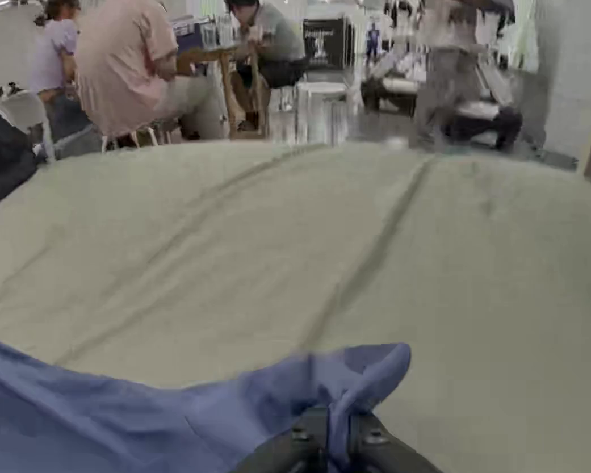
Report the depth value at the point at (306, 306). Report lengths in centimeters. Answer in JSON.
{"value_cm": 32.9}
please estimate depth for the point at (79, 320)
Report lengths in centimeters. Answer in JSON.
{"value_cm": 32.8}
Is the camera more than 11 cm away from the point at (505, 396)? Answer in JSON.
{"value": true}
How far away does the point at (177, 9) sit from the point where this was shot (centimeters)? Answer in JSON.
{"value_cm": 529.2}
